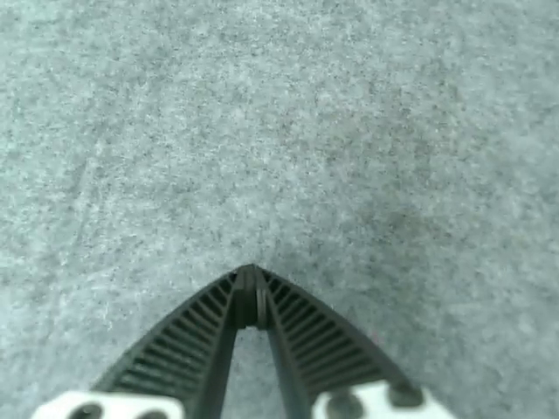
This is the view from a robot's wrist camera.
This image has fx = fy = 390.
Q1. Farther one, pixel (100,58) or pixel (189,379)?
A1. Pixel (100,58).

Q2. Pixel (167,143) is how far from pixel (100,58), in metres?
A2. 0.052 meters.

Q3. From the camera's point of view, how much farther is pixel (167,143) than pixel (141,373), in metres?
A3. 0.085 meters.

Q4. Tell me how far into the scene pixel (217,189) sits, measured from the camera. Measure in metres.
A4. 0.165 meters.

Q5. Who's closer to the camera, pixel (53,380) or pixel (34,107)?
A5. Pixel (53,380).

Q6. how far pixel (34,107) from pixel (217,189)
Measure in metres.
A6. 0.087 meters.

